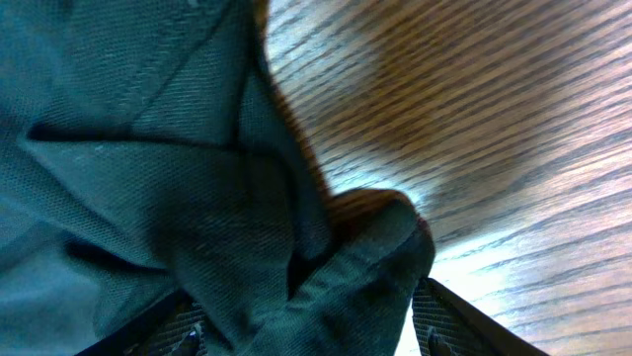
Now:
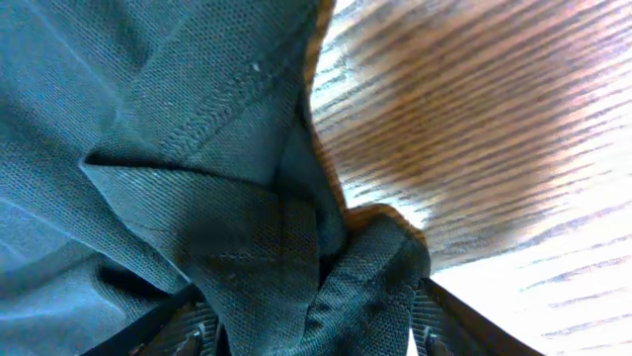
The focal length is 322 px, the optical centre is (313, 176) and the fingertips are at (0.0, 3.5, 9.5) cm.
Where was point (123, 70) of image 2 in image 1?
[55, 19]
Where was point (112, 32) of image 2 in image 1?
out of view
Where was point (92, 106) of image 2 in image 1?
[29, 66]
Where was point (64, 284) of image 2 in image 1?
[36, 263]
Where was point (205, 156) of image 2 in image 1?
[156, 114]
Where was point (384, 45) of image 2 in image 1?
out of view
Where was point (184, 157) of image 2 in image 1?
[134, 117]
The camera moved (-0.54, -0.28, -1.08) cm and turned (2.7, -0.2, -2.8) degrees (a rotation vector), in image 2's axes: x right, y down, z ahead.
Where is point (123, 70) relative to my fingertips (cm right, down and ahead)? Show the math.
Same point in image 1: (55, 19)
Lens distortion: small
With the camera's turn undone = (55, 19) rotated by (-2.7, 0.2, 2.8) degrees = (70, 26)
Disparity in x = 70 - 123 = -53 px
Pixels from centre = 70 - 313 = -243 px
Depth = (focal length × move right - pixels from centre × move ahead) / disparity = (322 × (-0.54) - (-243) × (-1.08)) / (-53) = (-173.88 - 262.44) / (-53) = -436.32 / (-53) = 8.2 cm
Right of the camera = (x - centre x) × depth / focal length = (123 - 313) × 8.2 / 322 = -4.8 cm
Down from the camera = (y - centre y) × depth / focal length = (70 - 176) × 8.2 / 322 = -2.7 cm
Offset = (right, down, depth) - fingertips = (-4.8, -2.7, 8.2) - (0.0, 3.5, 9.5) = (-4.8, -6.2, -1.3) cm
If I closed now, would that point be between the fingertips? no
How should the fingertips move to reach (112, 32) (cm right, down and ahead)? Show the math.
Same point in image 1: out of view, so can't triangulate
Depth ≈ 7.7 cm
Right of the camera = (x - centre x) × depth / focal length = (112 - 313) × 7.7 / 322 = -4.8 cm
Down from the camera = (y - centre y) × depth / focal length = (32 - 176) × 7.7 / 322 = -3.4 cm
Offset = (right, down, depth) - fingertips = (-4.8, -3.4, 7.7) - (0.0, 3.5, 9.5) = (-4.8, -6.9, -1.8) cm
If I closed now, would that point be between the fingertips? no
